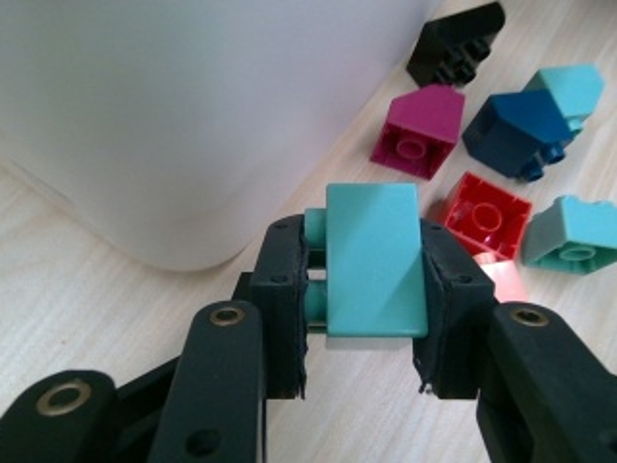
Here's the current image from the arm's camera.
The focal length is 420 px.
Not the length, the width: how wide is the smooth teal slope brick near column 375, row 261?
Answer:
2.2 centimetres
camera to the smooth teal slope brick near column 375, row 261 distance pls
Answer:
9.3 centimetres
